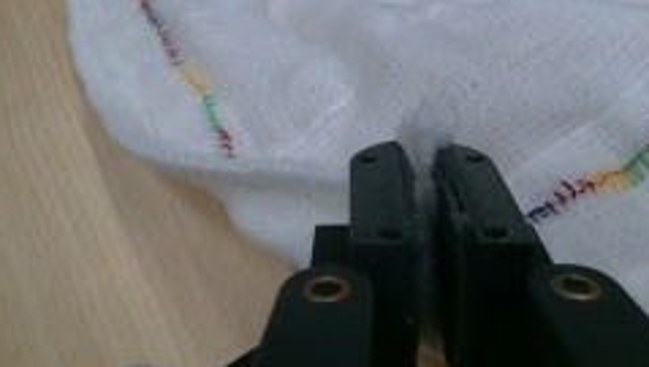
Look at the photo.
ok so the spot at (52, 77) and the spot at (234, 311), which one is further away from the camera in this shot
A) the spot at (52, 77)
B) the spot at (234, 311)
A) the spot at (52, 77)
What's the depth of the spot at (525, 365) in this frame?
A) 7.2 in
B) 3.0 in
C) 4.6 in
B) 3.0 in
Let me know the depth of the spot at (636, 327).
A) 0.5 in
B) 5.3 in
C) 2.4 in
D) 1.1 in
C) 2.4 in
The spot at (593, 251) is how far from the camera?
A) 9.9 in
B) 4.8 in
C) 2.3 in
B) 4.8 in
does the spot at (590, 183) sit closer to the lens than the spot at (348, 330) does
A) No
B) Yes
A) No
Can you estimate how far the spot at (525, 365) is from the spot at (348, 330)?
1.1 in
